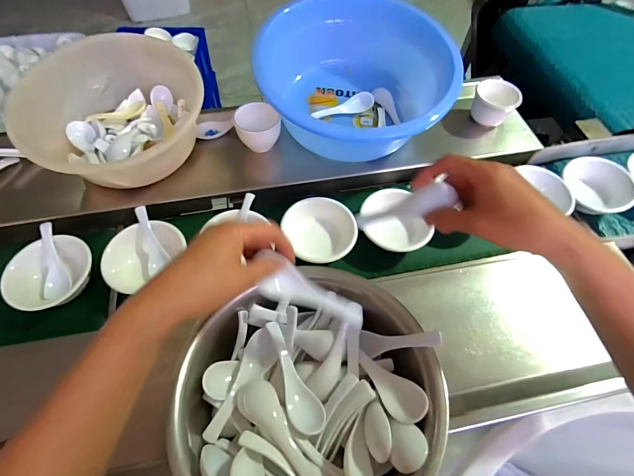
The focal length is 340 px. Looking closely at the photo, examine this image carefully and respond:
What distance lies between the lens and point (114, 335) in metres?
0.22

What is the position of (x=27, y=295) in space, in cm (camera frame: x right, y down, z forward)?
(-40.0, 7.9, 46.0)

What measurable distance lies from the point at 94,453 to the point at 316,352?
20.5cm

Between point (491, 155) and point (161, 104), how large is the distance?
630 millimetres

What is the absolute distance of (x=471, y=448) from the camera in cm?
52.5

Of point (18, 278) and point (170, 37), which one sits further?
point (170, 37)

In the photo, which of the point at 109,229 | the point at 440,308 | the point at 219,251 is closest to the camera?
the point at 219,251

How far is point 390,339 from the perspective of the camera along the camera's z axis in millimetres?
360

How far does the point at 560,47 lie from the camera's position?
0.84 m

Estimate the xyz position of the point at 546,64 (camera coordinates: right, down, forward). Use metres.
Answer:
(0.558, -0.421, 0.826)

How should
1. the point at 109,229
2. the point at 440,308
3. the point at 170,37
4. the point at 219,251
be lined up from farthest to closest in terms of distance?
the point at 170,37
the point at 109,229
the point at 440,308
the point at 219,251

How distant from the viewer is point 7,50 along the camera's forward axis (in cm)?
151.8

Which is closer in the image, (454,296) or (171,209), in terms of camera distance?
(454,296)

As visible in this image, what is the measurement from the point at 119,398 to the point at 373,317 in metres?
0.25

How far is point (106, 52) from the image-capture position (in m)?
0.55

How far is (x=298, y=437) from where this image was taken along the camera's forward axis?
313 millimetres

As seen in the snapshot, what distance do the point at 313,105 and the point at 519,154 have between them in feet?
1.32

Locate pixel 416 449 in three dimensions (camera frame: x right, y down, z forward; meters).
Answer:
(0.085, 0.179, 0.282)

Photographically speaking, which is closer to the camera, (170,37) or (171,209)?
(171,209)

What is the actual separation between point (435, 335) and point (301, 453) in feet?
0.55

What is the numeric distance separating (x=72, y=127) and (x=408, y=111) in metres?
0.59

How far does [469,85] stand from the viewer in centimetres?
62.3

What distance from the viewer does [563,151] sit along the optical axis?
607 millimetres
